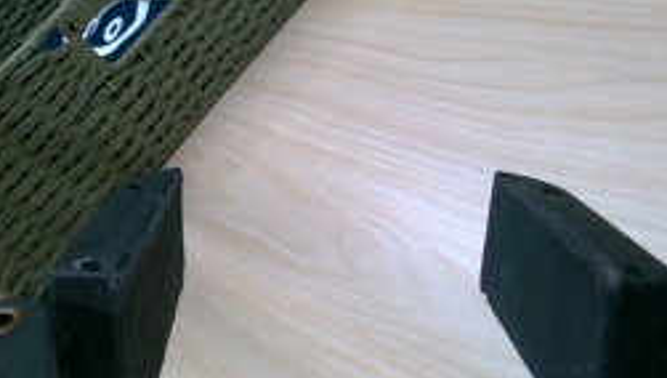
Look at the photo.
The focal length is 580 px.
the cloth @ column 120, row 22 depth value: 15.9 inches
distance from the cloth @ column 120, row 22 to the basket @ column 115, row 89: 3.3 inches
far object the basket @ column 115, row 89 vs the spot at column 237, row 35: the spot at column 237, row 35
distance the spot at column 413, row 110 to the spot at column 540, row 161: 3.1 inches
camera range to the spot at column 431, row 219: 10.9 inches
direct distance the spot at column 237, row 35–the spot at column 567, row 243: 13.9 inches
